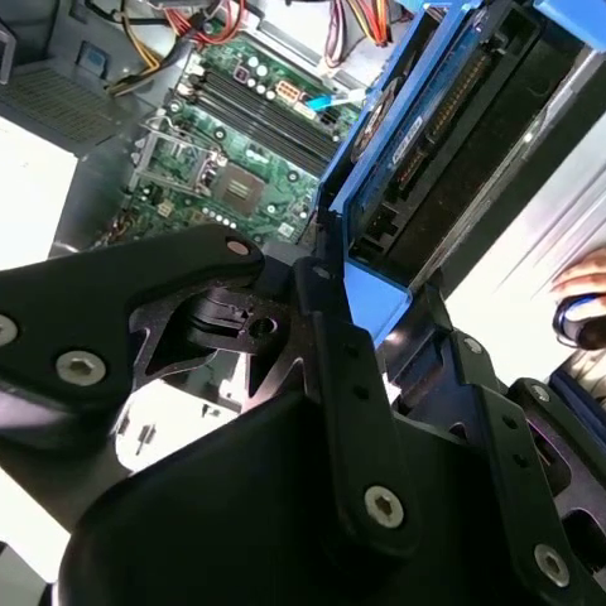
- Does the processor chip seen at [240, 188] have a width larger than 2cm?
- yep
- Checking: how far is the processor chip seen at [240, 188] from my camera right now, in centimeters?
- 47.1cm
